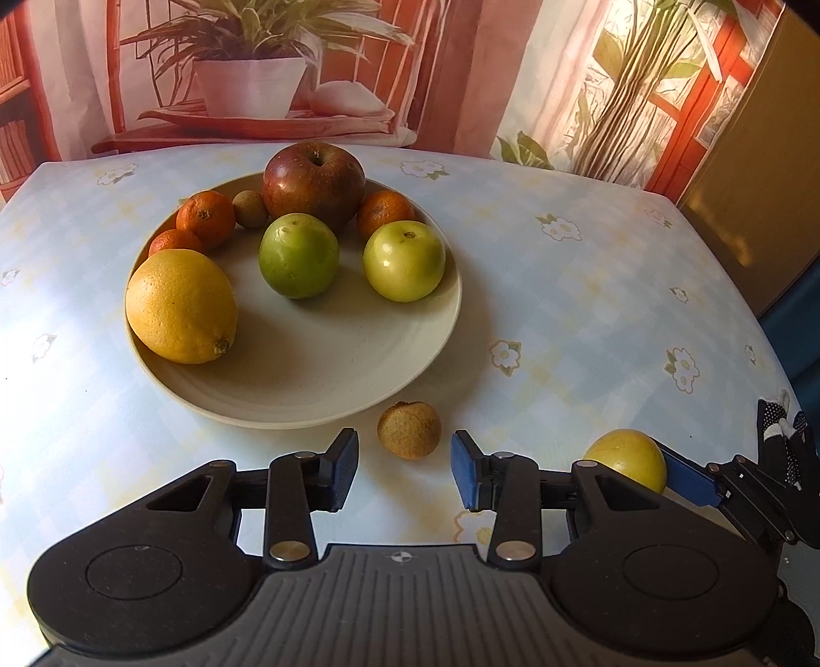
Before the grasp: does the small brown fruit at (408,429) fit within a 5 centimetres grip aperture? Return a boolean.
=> True
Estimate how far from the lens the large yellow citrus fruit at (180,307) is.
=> 14.6 centimetres
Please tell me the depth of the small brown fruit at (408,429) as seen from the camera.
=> 16.1 centimetres
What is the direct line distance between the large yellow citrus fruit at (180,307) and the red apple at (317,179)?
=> 10.8 centimetres
